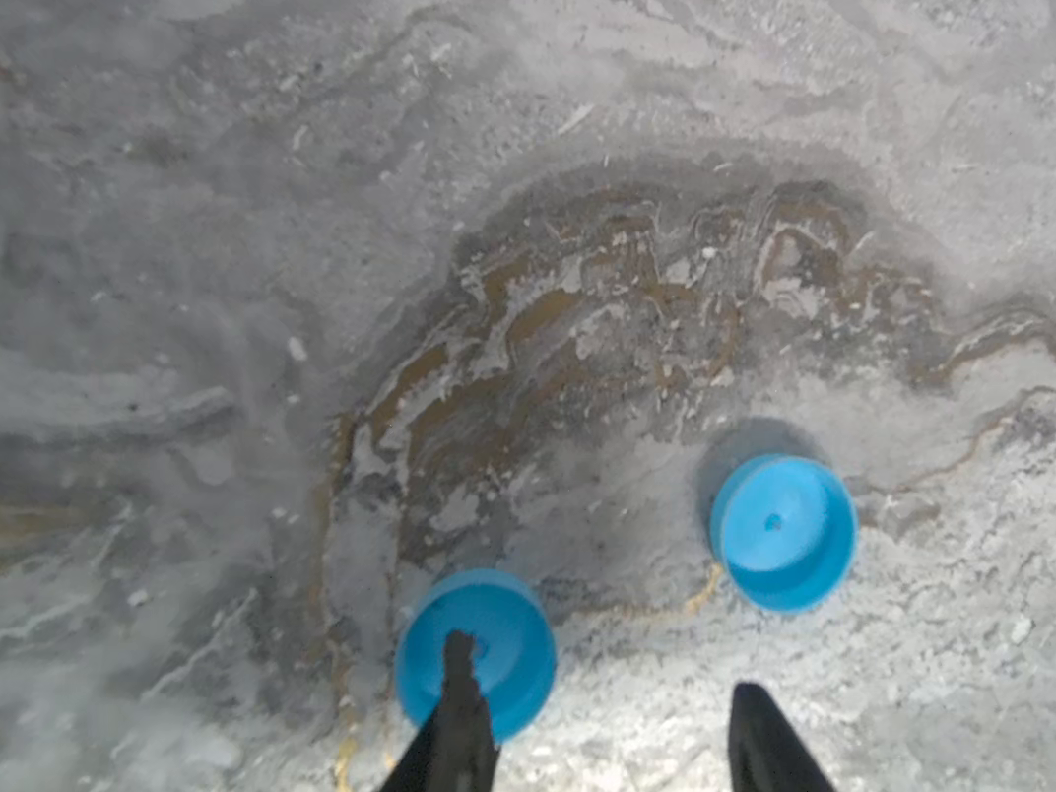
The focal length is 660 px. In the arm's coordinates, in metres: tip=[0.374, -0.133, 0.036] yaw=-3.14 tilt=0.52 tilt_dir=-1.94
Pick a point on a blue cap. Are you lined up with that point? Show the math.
Blue cap: at (783, 523)
Spot straight below the gripper: (580, 646)
Offset right in the image ~ 0.037 m
Offset up in the image ~ 0.020 m
Image right, in the arm's axes = (cos(yaw), sin(yaw)) = (cos(-3.14), sin(-3.14)) = (-1.000, -0.002)
Image up, in the arm's axes = (-sin(yaw), cos(yaw)) = (0.002, -1.000)
Move = offset right * image right + offset up * image up = 0.037 * (-1.000, -0.002) + 0.020 * (0.002, -1.000) = (-0.037, -0.020) m
Goal = tip + move = (0.374, -0.133) + (-0.037, -0.020) = (0.337, -0.153) m
Distance to move = sqrt((-0.037)**2 + (-0.020)**2) = 0.042 m
Lined up (within 0.02 m)? 0.042 >= 0.02, so no
